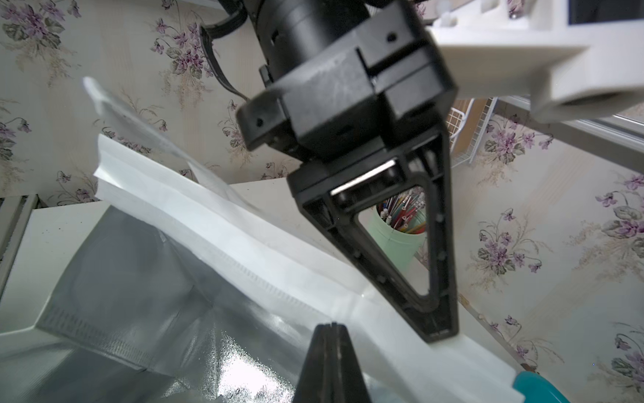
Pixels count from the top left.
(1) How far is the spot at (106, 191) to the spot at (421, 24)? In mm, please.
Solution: 165 mm
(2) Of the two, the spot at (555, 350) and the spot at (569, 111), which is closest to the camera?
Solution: the spot at (569, 111)
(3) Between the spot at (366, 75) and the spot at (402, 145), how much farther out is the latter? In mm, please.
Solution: 21 mm
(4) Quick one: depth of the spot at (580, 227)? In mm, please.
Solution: 404 mm
